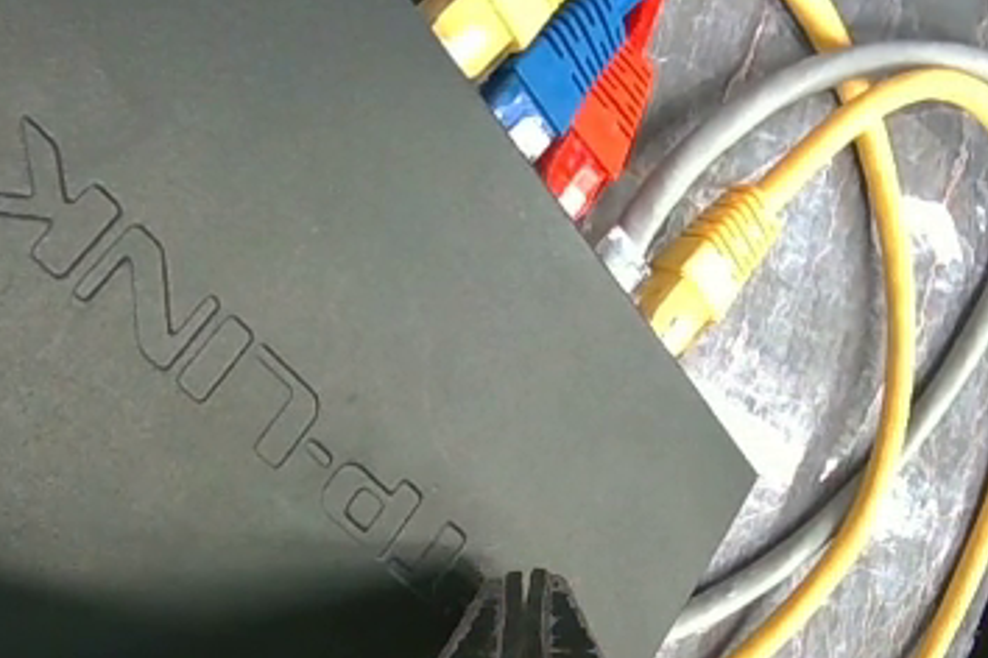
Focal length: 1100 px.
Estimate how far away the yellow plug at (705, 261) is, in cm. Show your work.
Physical size ≈ 1.3 cm
Endpoints: (679, 235), (738, 294)
Size in the image = sqrt((738 - 679)^2 + (294 - 235)^2) = 83 px
Distance = focal length * physical size / size in the image = 1100 * 1.3 / 83 = 17.2 cm
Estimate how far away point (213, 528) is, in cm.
12.2
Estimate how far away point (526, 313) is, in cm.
14.2
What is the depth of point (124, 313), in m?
0.112
